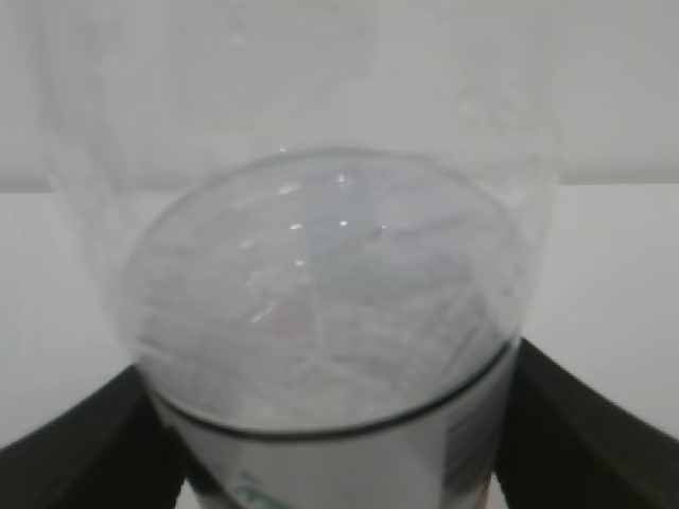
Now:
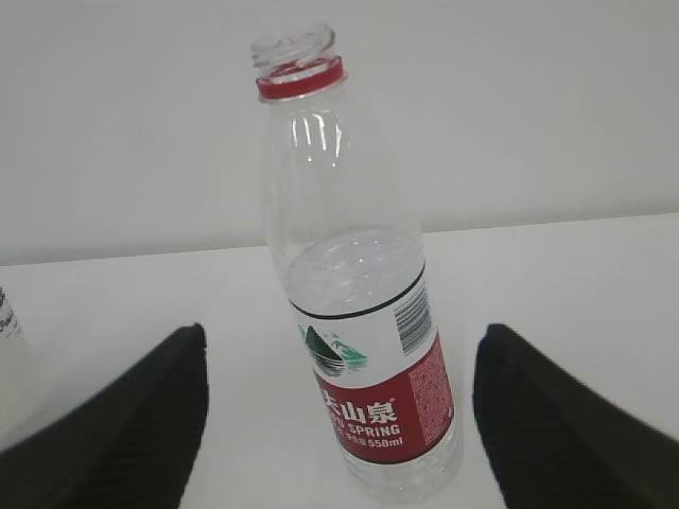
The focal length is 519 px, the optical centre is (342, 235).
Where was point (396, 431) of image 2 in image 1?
out of view
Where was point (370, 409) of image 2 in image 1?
out of view
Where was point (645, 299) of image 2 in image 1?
out of view
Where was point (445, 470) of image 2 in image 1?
out of view
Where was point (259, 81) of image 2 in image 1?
out of view
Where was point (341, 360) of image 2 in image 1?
out of view
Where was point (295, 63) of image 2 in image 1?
out of view
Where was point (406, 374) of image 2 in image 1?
out of view
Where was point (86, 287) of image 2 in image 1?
out of view
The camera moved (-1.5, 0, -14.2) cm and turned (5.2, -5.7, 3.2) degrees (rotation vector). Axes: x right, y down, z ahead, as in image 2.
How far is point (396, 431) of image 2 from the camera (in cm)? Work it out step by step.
In image 1: out of view, so can't triangulate
Depth by eye ≈ 23.0 cm
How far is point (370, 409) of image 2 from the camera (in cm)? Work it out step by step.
In image 1: out of view, so can't triangulate
Depth by eye ≈ 22.3 cm
